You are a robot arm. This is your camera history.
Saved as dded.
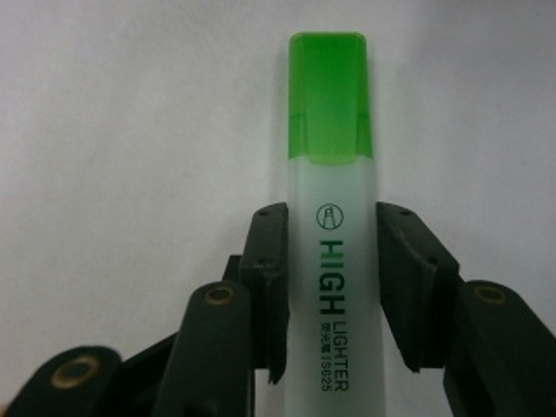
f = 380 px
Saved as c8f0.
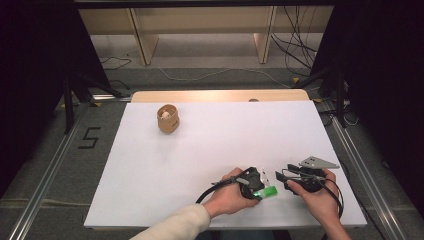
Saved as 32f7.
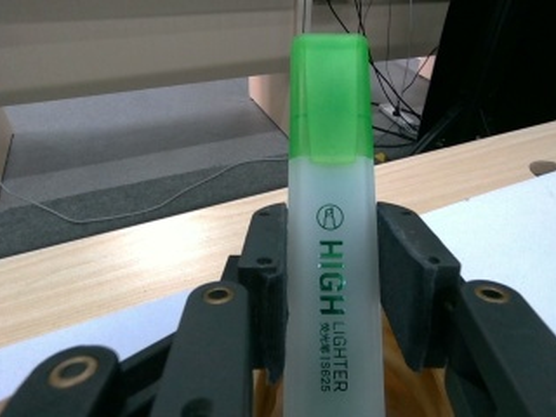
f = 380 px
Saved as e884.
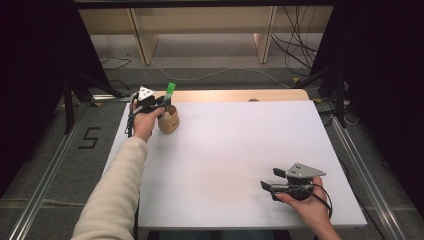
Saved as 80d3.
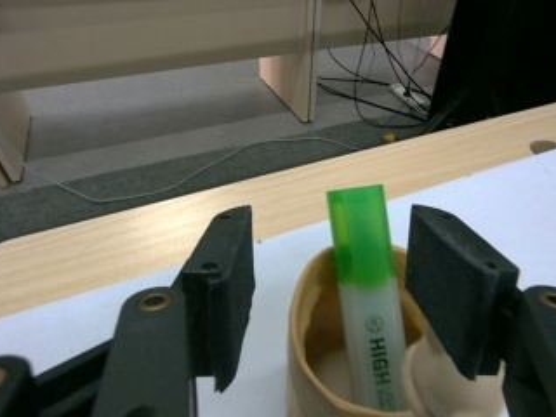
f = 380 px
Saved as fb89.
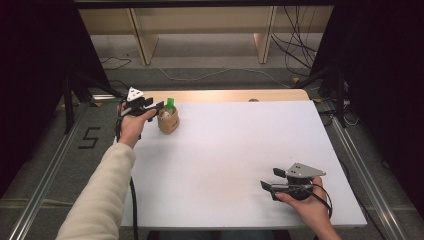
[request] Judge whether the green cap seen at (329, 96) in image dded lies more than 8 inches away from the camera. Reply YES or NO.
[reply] NO
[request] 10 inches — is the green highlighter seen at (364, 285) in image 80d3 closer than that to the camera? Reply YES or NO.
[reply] YES
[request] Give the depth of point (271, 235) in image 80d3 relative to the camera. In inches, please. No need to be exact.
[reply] I'd say 12 inches.
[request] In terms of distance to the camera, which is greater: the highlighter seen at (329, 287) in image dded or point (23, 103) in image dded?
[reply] Probably point (23, 103) in image dded.
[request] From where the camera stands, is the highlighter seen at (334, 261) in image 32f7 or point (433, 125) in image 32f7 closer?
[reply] The highlighter seen at (334, 261) in image 32f7 sits closer.
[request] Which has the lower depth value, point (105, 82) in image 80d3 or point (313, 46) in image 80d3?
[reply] point (313, 46) in image 80d3
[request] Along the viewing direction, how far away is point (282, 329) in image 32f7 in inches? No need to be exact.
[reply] Point (282, 329) in image 32f7 sits about 3 inches away.
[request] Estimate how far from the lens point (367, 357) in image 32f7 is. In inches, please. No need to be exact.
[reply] It's roughly 3 inches from the lens.
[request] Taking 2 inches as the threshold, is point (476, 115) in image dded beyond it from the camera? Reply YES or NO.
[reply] YES
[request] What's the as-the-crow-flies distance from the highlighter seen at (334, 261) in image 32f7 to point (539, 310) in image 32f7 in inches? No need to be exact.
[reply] My estimate is 8 inches.
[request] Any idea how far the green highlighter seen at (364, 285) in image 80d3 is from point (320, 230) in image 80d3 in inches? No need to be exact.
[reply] About 5 inches.
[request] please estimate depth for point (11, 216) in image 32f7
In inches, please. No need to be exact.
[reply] Depth: 55 inches.
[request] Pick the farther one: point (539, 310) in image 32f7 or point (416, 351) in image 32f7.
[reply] My answer is point (539, 310) in image 32f7.
